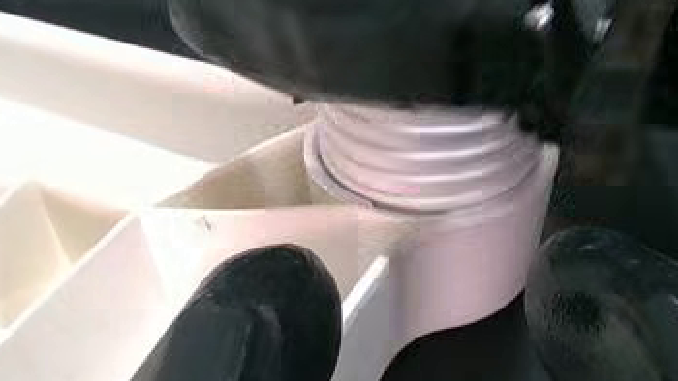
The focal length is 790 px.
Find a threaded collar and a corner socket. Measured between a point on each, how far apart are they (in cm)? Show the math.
Threaded collar: pixel (417, 149), depth ≈ 13.9 cm
Corner socket: pixel (446, 207), depth ≈ 14.6 cm
Gap in the image plane ≈ 1.2 cm
Depth gap = 14.6 − 13.9 = 0.7 cm
Distance = √(gap in the image plane² + depth gap²) = √(1.2² + 0.7²) = 1.4 cm
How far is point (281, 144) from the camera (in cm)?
16.2
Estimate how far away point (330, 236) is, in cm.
14.8
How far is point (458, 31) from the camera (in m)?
0.098
